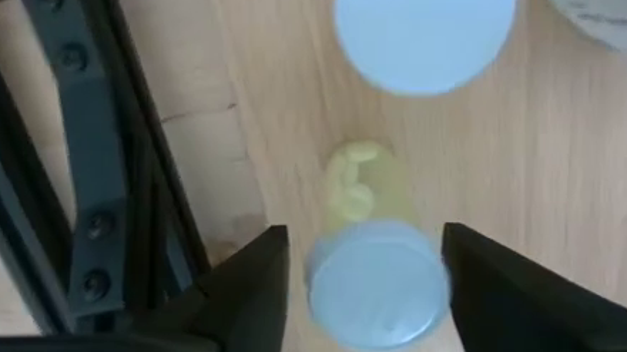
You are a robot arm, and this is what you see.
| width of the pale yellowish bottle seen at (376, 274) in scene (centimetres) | 2.2 |
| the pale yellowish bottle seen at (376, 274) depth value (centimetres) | 8.3 |
